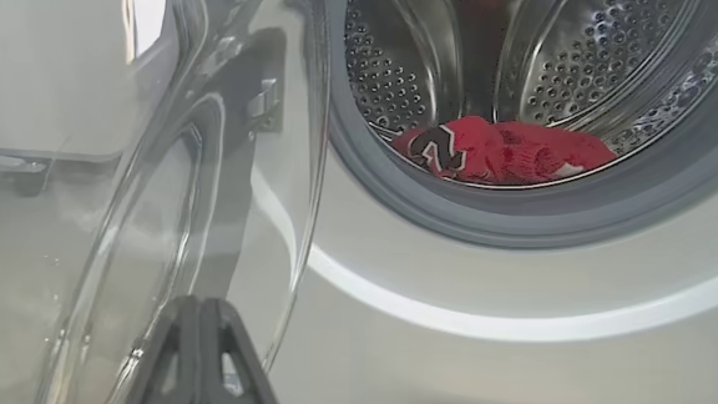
> Estimate the camera's range to the red clothes at x=495, y=150.
546 mm
> What is the distance between the camera and the spot at x=343, y=200?
480 mm
> please estimate depth for the spot at x=525, y=278
506 mm
> Where along the depth axis is the spot at x=444, y=256, counting from the camera?
502 mm
> What is the depth value of the spot at x=436, y=400?
546 mm
> Please estimate how far the spot at x=662, y=248 lies from the red clothes at x=495, y=150.
135 mm
